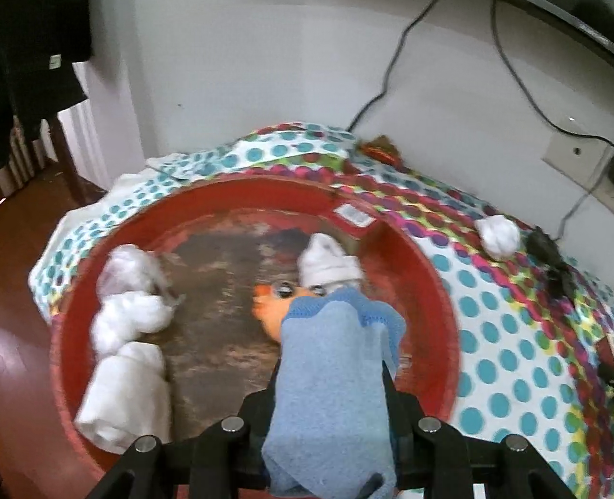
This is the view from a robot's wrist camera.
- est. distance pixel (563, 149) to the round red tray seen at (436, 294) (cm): 31
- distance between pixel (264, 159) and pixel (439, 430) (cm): 38
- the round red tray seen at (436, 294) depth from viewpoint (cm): 22
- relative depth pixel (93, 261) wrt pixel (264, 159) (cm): -17
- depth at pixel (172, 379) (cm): 19
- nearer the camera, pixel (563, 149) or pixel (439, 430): pixel (439, 430)
